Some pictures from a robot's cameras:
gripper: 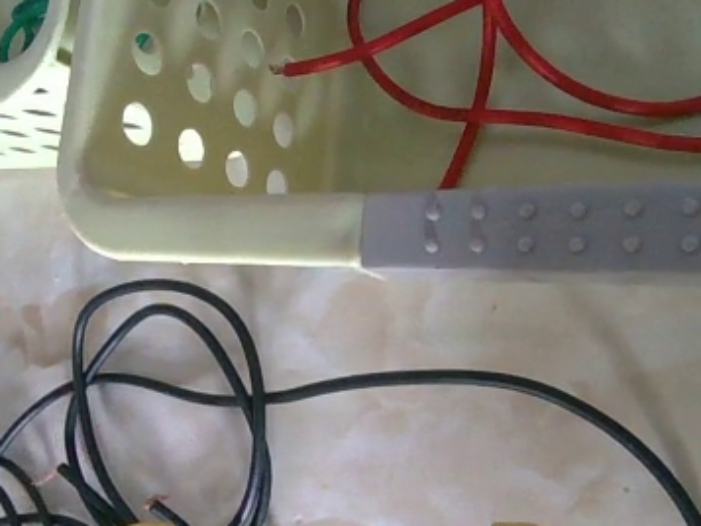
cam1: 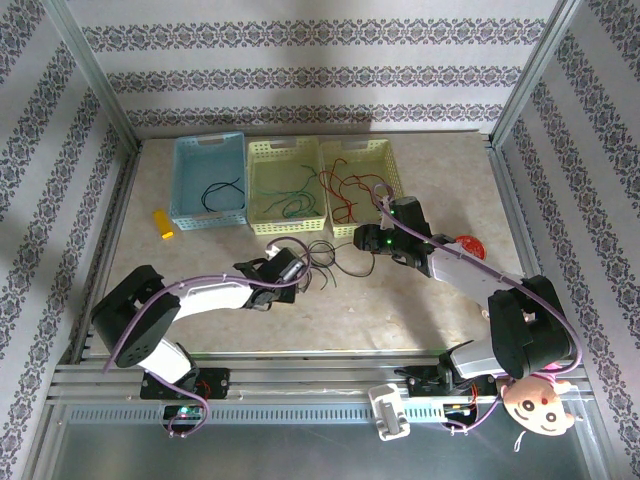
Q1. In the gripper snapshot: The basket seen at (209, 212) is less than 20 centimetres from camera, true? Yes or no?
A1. Yes.

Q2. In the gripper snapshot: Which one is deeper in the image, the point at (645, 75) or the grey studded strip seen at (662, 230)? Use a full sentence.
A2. Of the grey studded strip seen at (662, 230) and the point at (645, 75), the one sitting further away is the point at (645, 75).

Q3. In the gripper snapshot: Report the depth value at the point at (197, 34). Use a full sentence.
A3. In camera coordinates, the point at (197, 34) has a depth of 16.8 centimetres.

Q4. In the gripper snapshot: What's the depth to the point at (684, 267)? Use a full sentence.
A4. As far as I can tell, the point at (684, 267) is 8.9 centimetres from the camera.

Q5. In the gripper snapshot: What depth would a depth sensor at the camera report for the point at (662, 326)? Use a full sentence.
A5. The point at (662, 326) has a depth from the camera of 16.7 centimetres.

